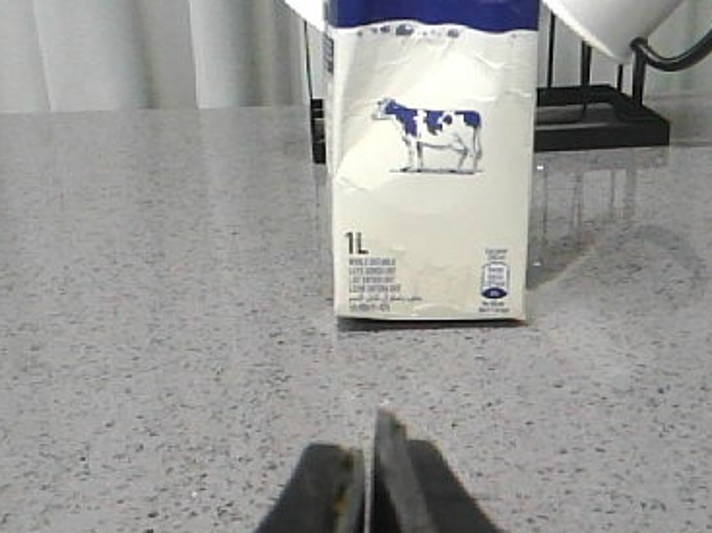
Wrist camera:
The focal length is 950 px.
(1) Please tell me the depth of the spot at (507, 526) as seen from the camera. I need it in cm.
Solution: 24.9 cm
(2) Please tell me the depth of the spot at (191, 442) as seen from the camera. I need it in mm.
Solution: 295 mm
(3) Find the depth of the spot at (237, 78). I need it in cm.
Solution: 75.5 cm
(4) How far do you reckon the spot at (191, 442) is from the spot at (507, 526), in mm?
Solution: 103 mm
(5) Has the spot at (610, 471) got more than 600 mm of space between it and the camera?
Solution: No
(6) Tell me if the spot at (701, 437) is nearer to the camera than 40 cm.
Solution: Yes
